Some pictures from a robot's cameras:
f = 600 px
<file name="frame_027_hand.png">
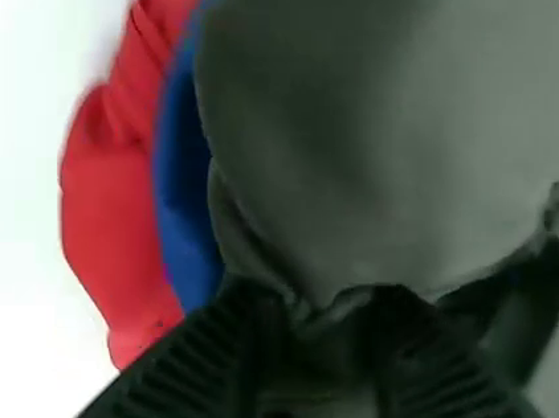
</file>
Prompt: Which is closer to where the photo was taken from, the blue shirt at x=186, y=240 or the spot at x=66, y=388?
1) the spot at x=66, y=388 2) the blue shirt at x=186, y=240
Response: 2

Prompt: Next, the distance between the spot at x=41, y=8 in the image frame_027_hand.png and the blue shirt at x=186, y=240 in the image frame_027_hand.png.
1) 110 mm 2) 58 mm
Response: 1

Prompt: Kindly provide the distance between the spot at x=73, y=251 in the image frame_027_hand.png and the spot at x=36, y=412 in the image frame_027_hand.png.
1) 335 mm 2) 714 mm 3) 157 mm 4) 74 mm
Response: 4

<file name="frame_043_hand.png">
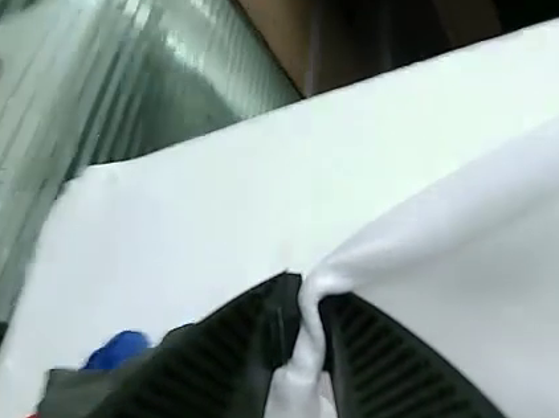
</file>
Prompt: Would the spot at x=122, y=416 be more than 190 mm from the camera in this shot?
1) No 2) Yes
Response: 1

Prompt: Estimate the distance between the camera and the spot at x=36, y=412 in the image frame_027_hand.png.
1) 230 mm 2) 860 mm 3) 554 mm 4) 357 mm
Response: 1

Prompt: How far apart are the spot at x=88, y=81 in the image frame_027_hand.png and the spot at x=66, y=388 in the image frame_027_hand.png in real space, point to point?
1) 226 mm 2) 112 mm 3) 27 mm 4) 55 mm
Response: 2

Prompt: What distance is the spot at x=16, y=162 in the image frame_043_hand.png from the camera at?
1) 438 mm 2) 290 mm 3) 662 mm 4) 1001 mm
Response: 3

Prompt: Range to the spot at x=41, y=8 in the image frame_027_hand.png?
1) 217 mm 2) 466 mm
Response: 1

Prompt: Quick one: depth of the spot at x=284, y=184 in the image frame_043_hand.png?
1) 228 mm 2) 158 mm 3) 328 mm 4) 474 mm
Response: 4

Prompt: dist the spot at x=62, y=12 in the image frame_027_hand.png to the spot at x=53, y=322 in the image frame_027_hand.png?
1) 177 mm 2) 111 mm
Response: 2

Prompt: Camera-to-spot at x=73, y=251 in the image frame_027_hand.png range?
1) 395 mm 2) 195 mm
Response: 2

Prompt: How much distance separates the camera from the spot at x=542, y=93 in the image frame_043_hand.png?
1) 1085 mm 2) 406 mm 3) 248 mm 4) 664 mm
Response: 2

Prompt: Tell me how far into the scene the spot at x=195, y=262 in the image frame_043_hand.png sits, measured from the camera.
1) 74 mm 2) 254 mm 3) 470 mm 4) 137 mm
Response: 3

